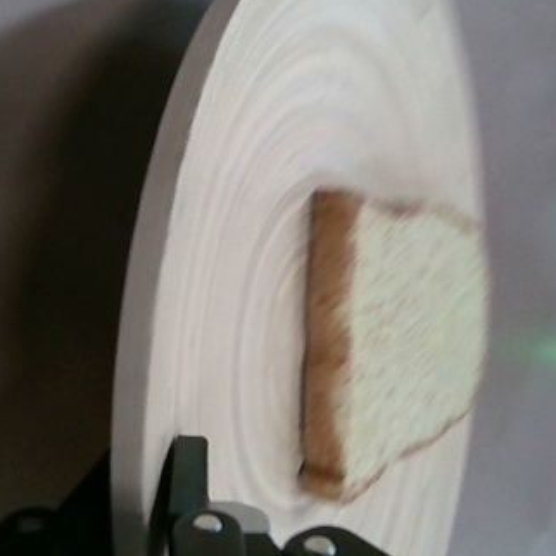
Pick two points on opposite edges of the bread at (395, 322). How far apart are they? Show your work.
Real size ≈ 10.2 cm
Edge pixels: (390, 462), (401, 203)
Size in the image = √((401 - 390)² + (462 - 203)²) = 259 px
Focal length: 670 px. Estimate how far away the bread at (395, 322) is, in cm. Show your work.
Depth = focal length · real size / size in the image = 670 · 10.2 / 259 = 26.4 cm
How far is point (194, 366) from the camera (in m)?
0.18
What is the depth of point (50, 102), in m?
0.19
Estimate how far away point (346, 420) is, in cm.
23.4
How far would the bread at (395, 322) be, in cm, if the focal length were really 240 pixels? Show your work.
Depth = focal length · real size / size in the image = 240 · 10.2 / 259 = 9.5 cm
